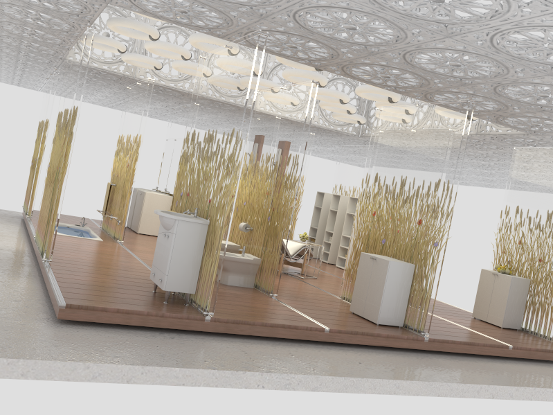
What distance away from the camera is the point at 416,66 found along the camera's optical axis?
636cm

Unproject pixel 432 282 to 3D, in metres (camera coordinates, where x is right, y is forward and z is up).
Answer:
(1.68, 6.57, -0.81)

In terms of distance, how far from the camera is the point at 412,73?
6697 millimetres

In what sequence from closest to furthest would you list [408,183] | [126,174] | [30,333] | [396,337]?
[30,333], [396,337], [408,183], [126,174]

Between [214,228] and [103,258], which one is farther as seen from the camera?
[103,258]

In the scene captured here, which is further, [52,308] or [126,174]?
[126,174]

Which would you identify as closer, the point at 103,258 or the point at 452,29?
the point at 452,29

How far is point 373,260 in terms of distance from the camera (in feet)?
23.0

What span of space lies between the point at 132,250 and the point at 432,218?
14.7 feet

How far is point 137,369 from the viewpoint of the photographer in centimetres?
431

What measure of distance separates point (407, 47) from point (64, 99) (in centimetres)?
427

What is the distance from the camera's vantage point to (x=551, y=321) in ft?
26.5

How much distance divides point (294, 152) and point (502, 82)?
244 centimetres

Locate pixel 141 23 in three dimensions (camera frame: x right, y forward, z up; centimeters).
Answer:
(-179, 818, 243)

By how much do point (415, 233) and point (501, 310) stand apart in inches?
92.9

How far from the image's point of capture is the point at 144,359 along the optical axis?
4488mm

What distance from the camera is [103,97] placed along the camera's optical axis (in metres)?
15.6

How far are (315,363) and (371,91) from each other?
5155 millimetres

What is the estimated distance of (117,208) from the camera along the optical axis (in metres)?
10.0

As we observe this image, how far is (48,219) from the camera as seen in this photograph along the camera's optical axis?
6.83 metres

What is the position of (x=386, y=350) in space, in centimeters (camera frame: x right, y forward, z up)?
(114, 632, -148)

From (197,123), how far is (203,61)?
754 mm

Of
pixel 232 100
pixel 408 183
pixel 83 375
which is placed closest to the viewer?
pixel 83 375
